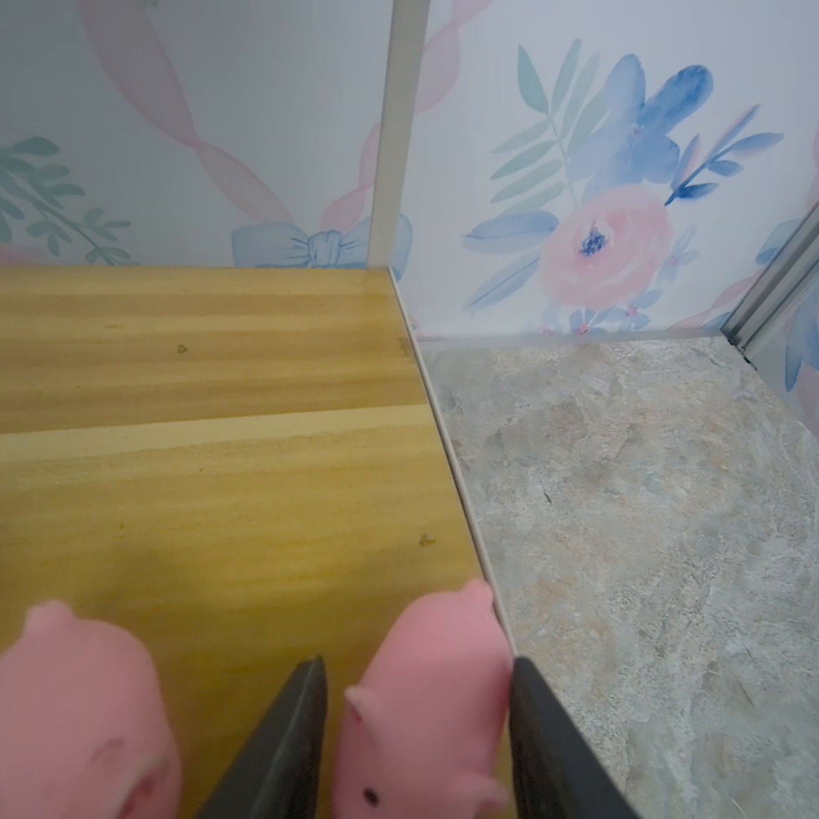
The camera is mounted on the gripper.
the small pink plastic pig seen at (429, 697) left-right offset: Right by 0.2 centimeters.
